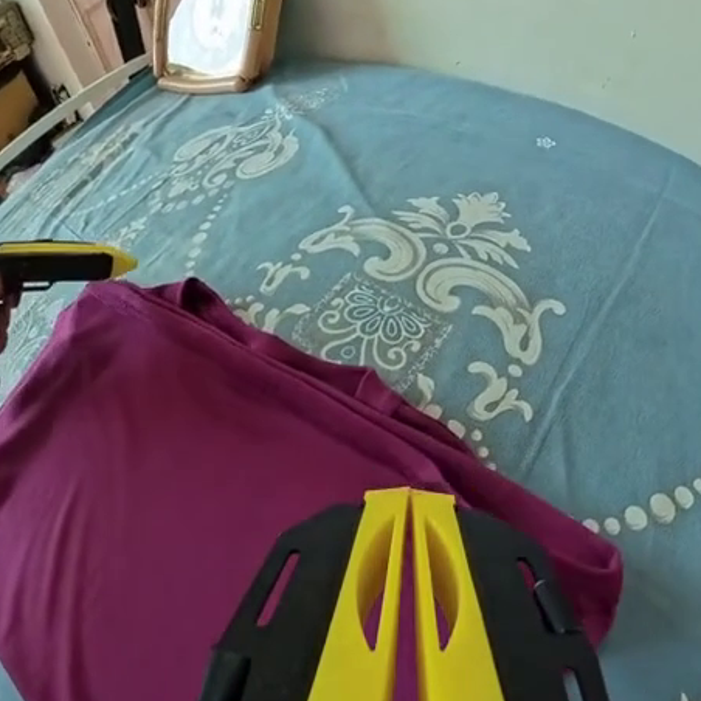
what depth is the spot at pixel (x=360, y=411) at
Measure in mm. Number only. 354
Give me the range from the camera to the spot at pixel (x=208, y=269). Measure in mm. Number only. 575
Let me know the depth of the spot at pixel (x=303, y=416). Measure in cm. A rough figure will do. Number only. 39
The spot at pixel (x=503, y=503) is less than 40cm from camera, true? Yes
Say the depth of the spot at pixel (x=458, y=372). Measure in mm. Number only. 401
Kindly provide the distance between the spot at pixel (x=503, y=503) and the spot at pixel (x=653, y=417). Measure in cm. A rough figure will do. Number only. 18
